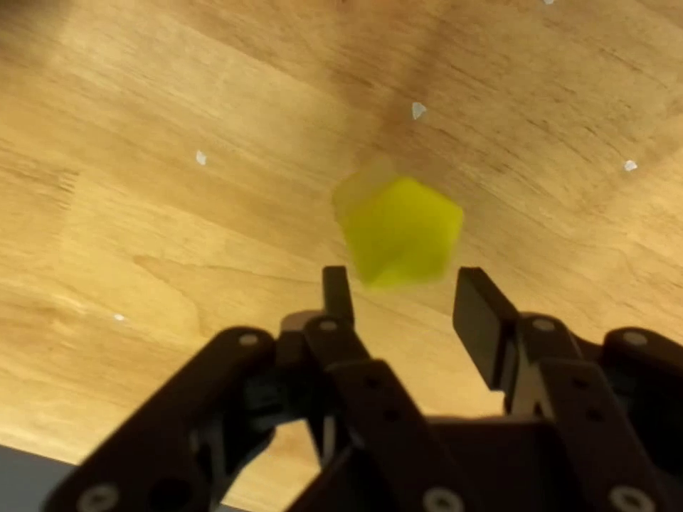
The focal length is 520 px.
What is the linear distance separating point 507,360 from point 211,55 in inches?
5.97

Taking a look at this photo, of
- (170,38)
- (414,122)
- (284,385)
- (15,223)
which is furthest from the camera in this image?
(15,223)

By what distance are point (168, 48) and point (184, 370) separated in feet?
0.462

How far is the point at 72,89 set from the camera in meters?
0.204

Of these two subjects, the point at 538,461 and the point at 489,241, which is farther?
the point at 489,241

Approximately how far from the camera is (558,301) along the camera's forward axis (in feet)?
0.887

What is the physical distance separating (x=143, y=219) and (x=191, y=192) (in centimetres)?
2.8

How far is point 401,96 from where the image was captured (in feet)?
0.683

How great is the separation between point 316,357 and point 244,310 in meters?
0.165

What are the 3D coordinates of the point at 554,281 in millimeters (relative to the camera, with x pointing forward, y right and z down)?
(264, 105, 13)

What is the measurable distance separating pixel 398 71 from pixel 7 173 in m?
0.173

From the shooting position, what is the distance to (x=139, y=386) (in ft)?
0.997

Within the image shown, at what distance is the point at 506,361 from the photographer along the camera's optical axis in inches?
5.36

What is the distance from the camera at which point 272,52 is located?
19.7cm

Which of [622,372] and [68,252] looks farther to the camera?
[68,252]

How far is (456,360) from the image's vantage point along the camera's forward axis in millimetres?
295

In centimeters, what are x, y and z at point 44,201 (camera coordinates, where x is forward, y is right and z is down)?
(23.1, -13.5, -2.5)

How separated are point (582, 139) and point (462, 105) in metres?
0.053

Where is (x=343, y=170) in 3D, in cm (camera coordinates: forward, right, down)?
(22.6, 0.1, -3.7)

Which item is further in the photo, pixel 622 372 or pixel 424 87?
pixel 424 87

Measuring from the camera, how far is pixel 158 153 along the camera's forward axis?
0.220 metres

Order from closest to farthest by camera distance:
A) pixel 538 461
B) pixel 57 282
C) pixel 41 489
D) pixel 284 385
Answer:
pixel 538 461 → pixel 284 385 → pixel 57 282 → pixel 41 489

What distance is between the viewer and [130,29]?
191 millimetres
